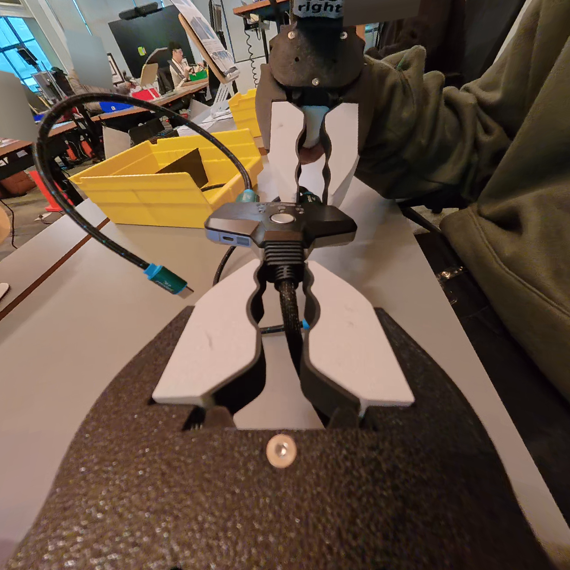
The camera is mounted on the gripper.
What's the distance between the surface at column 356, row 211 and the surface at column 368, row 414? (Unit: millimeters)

Just about 372 mm.

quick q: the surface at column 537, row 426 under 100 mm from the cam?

no

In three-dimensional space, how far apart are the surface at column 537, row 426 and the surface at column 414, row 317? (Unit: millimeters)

I'd say 112 mm.

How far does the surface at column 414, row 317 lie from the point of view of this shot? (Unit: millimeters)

Around 237 mm.

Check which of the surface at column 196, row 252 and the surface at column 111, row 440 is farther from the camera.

I'd go with the surface at column 196, row 252.

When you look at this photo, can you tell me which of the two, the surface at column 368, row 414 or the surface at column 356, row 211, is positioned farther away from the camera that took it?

The surface at column 356, row 211 sits farther back.

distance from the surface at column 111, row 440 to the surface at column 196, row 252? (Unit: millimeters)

Straight line: 358 mm.

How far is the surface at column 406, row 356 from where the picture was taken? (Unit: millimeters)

Close to 74 mm.

